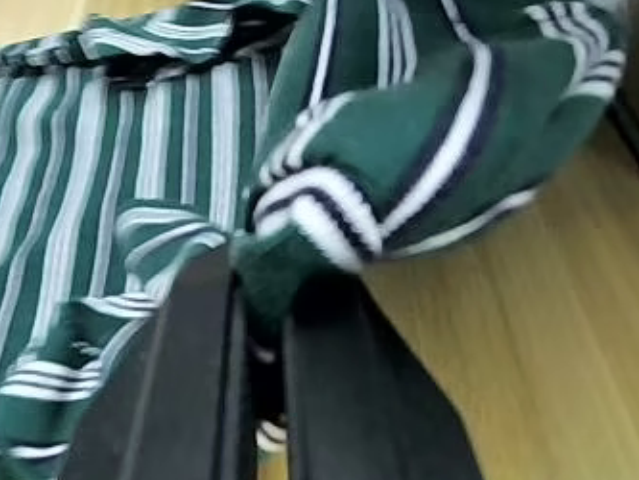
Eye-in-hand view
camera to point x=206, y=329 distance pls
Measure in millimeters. Approx. 66 millimeters
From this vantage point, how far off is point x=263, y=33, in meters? Approx. 0.263 meters
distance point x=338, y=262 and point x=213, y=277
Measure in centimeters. Approx. 1.7 centimeters
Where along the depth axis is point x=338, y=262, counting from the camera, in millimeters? Approx. 68 millimeters
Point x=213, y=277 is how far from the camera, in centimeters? Approx. 7.4 centimeters
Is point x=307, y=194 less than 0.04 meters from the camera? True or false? False
